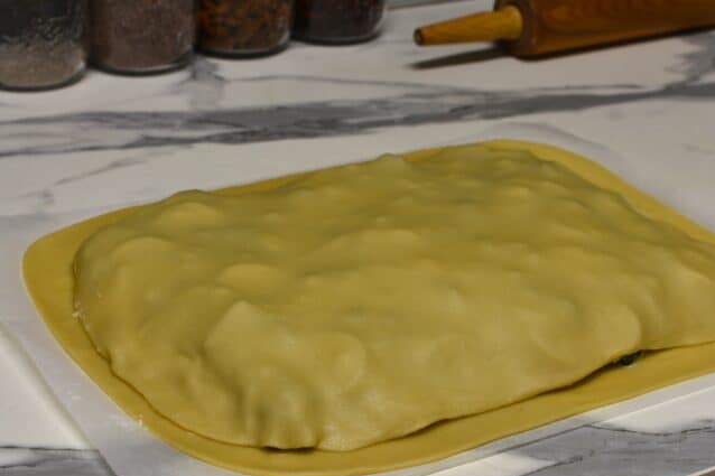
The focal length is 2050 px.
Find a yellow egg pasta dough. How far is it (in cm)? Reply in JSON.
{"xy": [399, 304], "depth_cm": 108.2}
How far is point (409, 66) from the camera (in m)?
1.532
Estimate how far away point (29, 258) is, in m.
1.157
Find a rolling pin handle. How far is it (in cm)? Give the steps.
Pixel: (473, 28)
Opposite edges: (412, 37), (522, 20)
Size in the image = sqrt((522 - 412)^2 + (37 - 20)^2) = 111 px
True size: about 8.2 cm
Depth = focal length * true size / size in the image = 2050 * 8.2 / 111 = 151.4 cm
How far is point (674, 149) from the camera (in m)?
1.415
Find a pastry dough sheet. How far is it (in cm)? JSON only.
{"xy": [433, 437], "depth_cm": 103.5}
